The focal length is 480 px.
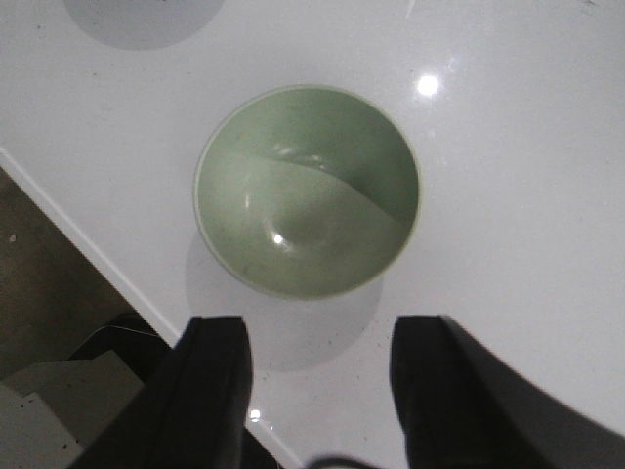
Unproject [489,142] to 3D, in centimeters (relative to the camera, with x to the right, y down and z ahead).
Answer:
(13.0, -5.8, 34.8)

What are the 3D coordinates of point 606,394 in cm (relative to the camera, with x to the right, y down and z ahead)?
(18.9, 10.8, 30.7)

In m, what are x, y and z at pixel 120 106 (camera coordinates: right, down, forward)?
(-0.141, -0.087, 0.361)

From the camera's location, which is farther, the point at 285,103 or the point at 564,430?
the point at 285,103

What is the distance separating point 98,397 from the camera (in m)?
0.759

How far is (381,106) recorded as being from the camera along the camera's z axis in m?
0.355

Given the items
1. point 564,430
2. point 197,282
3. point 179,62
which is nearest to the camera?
point 564,430

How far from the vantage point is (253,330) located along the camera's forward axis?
32.1 centimetres

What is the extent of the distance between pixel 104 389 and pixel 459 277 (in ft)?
2.206

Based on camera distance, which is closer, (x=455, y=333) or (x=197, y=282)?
(x=455, y=333)

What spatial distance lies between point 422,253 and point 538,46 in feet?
0.603

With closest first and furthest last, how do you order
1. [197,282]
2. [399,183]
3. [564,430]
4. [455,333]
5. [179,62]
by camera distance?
1. [564,430]
2. [455,333]
3. [399,183]
4. [197,282]
5. [179,62]

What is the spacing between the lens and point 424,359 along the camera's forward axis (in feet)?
0.310

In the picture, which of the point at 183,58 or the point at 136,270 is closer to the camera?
the point at 136,270

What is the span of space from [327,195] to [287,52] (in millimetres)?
121

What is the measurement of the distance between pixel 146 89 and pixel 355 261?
0.206 metres

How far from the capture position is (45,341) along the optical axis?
43.21 inches

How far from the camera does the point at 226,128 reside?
28.9 cm

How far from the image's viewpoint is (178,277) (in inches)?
13.03

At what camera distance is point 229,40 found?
371 millimetres

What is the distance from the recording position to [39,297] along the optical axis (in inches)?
44.23

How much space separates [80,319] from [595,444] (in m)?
1.198

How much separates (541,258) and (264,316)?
0.628 feet
